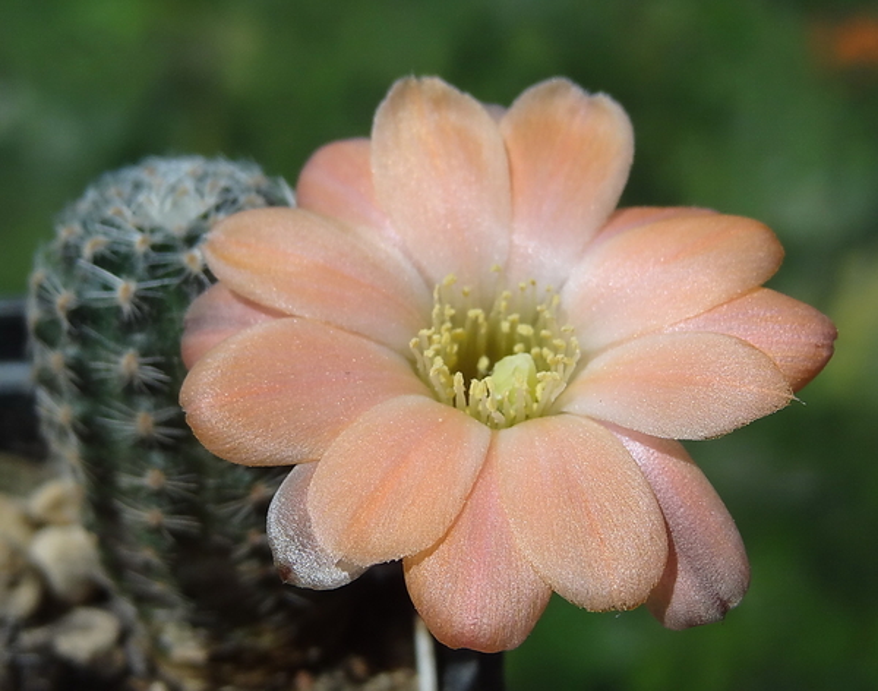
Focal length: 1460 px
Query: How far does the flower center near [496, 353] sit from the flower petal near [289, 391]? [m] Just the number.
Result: 0.02
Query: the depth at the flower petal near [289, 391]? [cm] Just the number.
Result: 8
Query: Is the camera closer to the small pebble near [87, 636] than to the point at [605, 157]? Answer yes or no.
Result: No
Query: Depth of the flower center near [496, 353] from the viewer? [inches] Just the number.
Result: 4
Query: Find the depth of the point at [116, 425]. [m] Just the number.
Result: 0.09
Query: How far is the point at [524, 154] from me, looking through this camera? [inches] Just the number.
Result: 4
